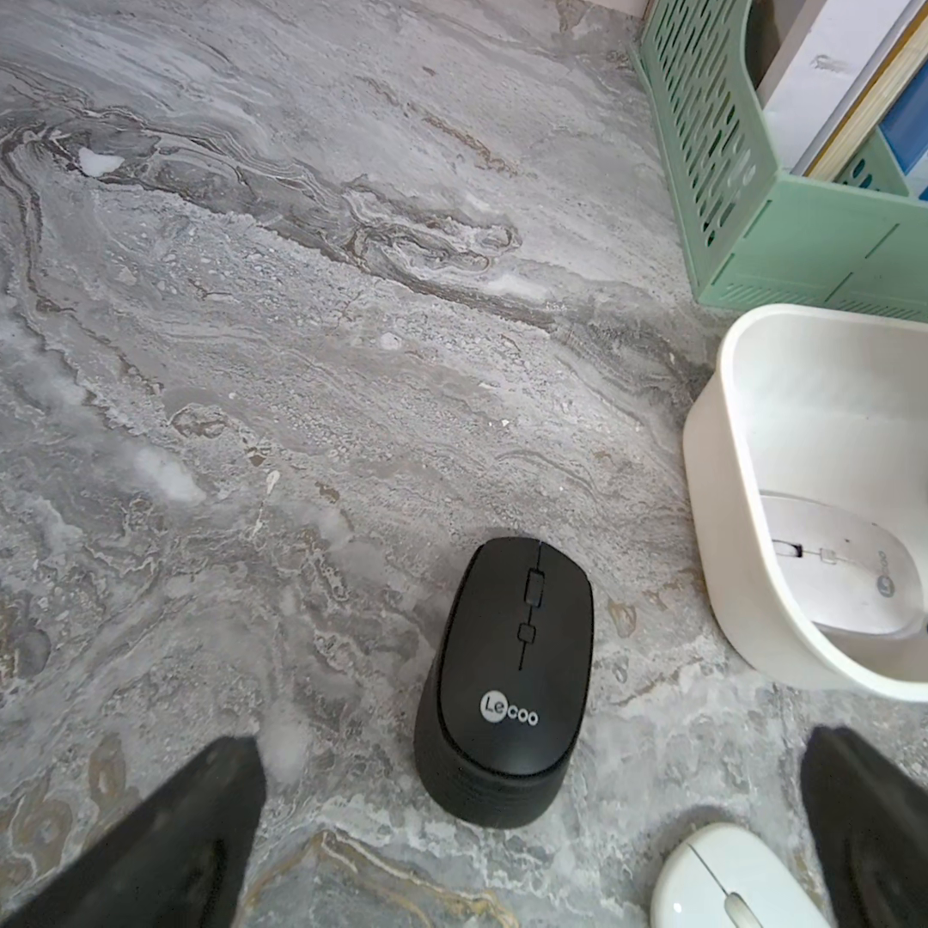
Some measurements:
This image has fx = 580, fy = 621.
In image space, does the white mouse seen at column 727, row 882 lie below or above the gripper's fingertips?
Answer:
Below
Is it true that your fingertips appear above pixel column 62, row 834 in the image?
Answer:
Yes
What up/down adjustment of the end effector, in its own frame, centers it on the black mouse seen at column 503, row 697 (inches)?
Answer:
Down 3.1 in
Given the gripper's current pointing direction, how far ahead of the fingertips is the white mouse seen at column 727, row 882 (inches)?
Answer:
1.9 in
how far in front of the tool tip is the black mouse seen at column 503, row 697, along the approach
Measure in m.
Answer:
0.074 m
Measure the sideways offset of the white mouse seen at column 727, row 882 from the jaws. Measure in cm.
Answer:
Right 6.7 cm
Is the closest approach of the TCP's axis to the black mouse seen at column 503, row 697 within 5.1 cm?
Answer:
No
